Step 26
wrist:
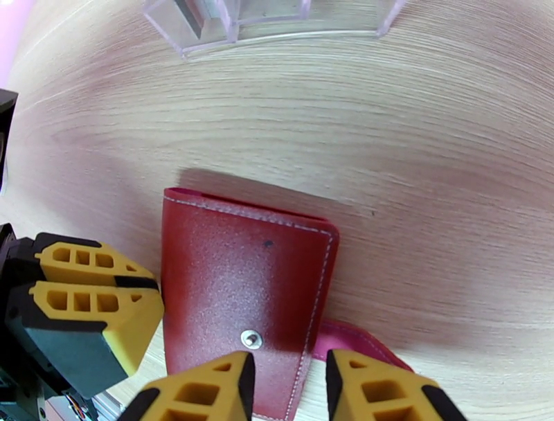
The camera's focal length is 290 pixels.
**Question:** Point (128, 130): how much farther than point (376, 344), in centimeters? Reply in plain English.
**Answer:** The extra depth of point (128, 130) over point (376, 344) is 3.6 cm.

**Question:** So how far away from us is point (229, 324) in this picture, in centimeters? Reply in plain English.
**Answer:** The distance from the camera to point (229, 324) is 11.3 cm.

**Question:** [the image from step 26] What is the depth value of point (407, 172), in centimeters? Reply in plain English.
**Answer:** Point (407, 172) appears at a camera distance of 9.5 cm.

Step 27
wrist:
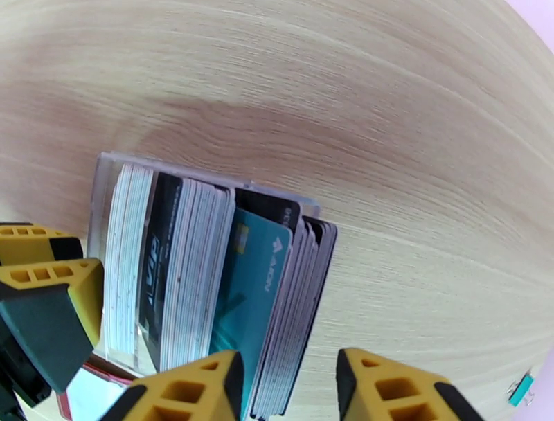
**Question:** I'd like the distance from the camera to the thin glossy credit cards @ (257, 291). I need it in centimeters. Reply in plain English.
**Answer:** The thin glossy credit cards @ (257, 291) sits 9.6 cm from the camera.

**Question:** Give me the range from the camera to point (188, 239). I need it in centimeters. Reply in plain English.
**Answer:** The distance between the lens and point (188, 239) is 9.9 cm.

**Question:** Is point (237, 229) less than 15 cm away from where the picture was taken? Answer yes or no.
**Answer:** yes

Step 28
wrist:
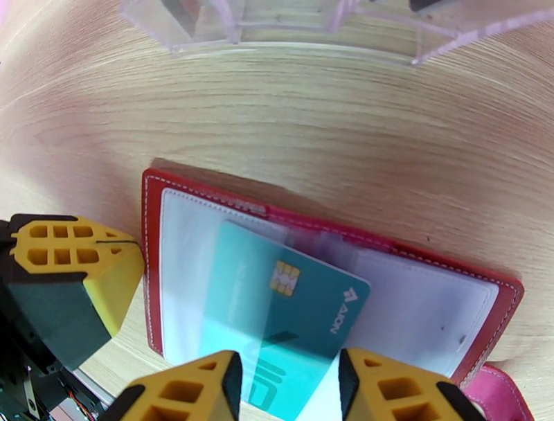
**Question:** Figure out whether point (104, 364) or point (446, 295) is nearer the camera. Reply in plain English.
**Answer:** Weighing point (446, 295) against point (104, 364) for camera distance, the nearer is point (446, 295).

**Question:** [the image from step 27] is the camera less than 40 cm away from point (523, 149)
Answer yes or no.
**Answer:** yes

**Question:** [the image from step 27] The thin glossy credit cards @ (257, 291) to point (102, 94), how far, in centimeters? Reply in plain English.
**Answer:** The real-world distance between the thin glossy credit cards @ (257, 291) and point (102, 94) is approximately 15.6 cm.

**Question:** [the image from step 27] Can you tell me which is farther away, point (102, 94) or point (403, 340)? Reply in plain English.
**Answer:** Looking at point (102, 94) and point (403, 340), the one further back is point (403, 340).

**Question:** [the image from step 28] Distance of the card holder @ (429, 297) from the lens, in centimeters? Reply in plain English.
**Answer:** The card holder @ (429, 297) is at a depth of 8.4 cm.

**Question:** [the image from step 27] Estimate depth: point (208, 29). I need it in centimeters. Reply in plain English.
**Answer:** The range from the camera to point (208, 29) is 14.9 cm.

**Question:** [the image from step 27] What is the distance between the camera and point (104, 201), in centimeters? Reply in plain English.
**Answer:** The estimated depth of point (104, 201) from the camera is 15.2 cm.

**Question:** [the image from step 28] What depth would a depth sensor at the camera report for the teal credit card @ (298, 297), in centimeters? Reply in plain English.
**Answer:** The teal credit card @ (298, 297) has a depth from the camera of 9.3 cm.

